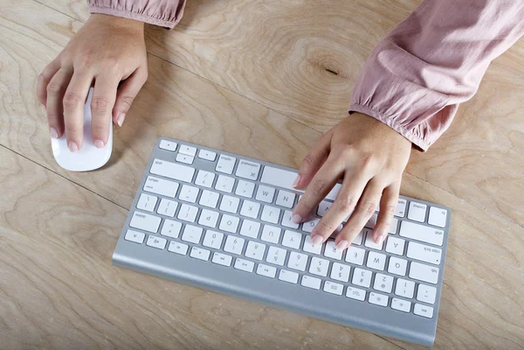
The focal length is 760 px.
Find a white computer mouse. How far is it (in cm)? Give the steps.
Position in the image: (87, 148)
Opposite edges: (68, 170), (109, 119)
Size in pixels = √((109 − 68)² + (170 − 119)²) = 65 px
True size ≈ 6.0 cm
Distance from the camera = focal length × true size / size in pixels = 760 × 6.0 / 65 = 70.2 cm
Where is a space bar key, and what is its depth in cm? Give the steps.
Position in the image: (288, 180)
Opposite edges: (262, 173), (337, 192)
Size in pixels = √((337 − 262)² + (192 − 173)²) = 77 px
True size ≈ 7.1 cm
Distance from the camera = focal length × true size / size in pixels = 760 × 7.1 / 77 = 70.1 cm
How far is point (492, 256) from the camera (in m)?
0.675
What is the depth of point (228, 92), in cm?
73.5
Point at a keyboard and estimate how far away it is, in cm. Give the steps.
Position in the image: (280, 253)
Opposite edges: (134, 200), (440, 292)
Size in pixels = √((440 − 134)² + (292 − 200)²) = 320 px
True size ≈ 28.1 cm
Distance from the camera = focal length × true size / size in pixels = 760 × 28.1 / 320 = 66.7 cm
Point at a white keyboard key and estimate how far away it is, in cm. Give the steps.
Position in the image: (172, 171)
Opposite edges: (151, 165), (192, 175)
Size in pixels = √((192 − 151)² + (175 − 165)²) = 42 px
True size ≈ 3.9 cm
Distance from the camera = focal length × true size / size in pixels = 760 × 3.9 / 42 = 70.6 cm
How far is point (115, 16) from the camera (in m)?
0.752
